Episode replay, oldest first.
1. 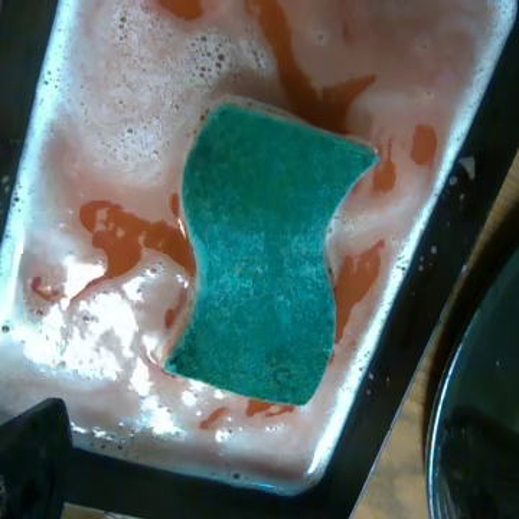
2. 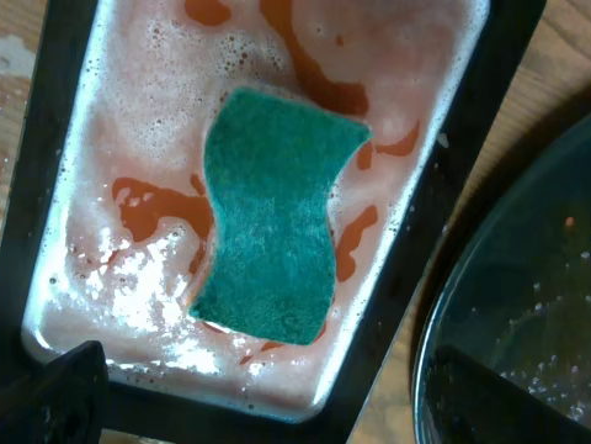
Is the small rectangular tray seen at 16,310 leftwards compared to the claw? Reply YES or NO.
YES

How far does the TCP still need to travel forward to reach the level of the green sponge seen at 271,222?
9 centimetres

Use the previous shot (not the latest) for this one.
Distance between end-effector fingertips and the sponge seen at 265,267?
9 centimetres

